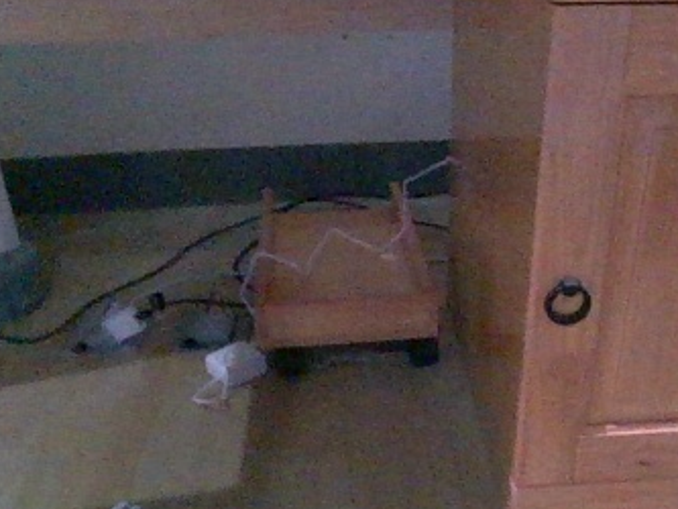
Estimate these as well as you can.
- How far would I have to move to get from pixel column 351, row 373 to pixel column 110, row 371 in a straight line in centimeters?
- about 34.6 cm
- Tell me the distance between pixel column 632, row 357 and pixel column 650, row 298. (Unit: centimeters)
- about 6.3 cm
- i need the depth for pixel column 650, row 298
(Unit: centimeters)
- about 72.4 cm
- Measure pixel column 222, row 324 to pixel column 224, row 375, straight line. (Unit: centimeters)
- about 16.5 cm
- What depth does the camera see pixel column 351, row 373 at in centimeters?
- about 112.7 cm
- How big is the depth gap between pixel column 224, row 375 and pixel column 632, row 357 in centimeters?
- about 39.4 cm
